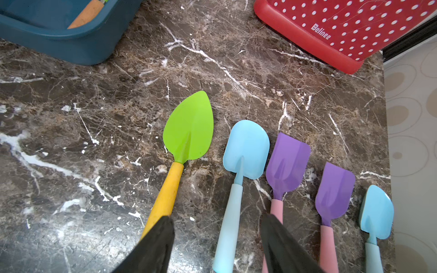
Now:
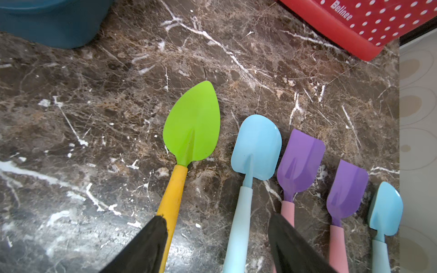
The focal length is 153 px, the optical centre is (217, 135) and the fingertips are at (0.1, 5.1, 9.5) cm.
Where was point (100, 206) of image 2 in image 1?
[106, 197]
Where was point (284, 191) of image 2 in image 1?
[273, 190]
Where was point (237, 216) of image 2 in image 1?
[228, 212]
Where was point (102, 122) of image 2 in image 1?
[111, 125]
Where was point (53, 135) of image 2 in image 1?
[71, 134]
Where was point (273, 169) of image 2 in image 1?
[262, 169]
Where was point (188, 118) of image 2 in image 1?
[185, 122]
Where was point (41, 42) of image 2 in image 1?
[67, 61]
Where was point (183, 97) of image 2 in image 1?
[181, 105]
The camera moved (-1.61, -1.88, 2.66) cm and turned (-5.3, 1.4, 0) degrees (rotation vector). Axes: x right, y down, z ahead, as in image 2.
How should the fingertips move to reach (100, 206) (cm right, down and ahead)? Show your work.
In image 1: (106, 197)
Lens distortion: small
Without the rotation = (106, 197) rotated by (5.3, -1.4, 0) degrees = (104, 182)
Parallax in y = 182 − 206 = -24 px
Pixels from centre = 182 − 135 = 47 px
Depth = (focal length × move down − pixels from centre × move ahead) / parallax = (153 × (-1.88) − 47 × 2.66) / (-24) = (-287.64 − 125.02) / (-24) = -412.66 / (-24) = 17.2 cm
Right of the camera ≈ -13.2 cm
Down from the camera ≈ 7.5 cm
From the fingertips = (right, down, depth) − fingertips = (-13.2, 7.5, 17.2) − (0.1, 5.1, 9.5) = (-13.3, 2.4, 7.7) cm
Would the fingertips close on that exact spot? no
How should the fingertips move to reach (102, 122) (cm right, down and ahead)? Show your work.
In image 1: (111, 125)
Lens distortion: small
Without the rotation = (111, 125) rotated by (5.3, -1.4, 0) degrees = (104, 110)
Parallax in y = 110 − 122 = -12 px
Pixels from centre = 110 − 135 = -25 px
Depth = (focal length × move down − pixels from centre × move ahead) / parallax = (153 × (-1.88) − (-25) × 2.66) / (-12) = (-287.64 − (-66.5)) / (-12) = -221.14 / (-12) = 18.4 cm
Right of the camera ≈ -14.0 cm
Down from the camera ≈ -1.5 cm
From the fingertips = (right, down, depth) − fingertips = (-14.0, -1.5, 18.4) − (0.1, 5.1, 9.5) = (-14.1, -6.6, 8.9) cm
Would the fingertips close on that exact spot? no
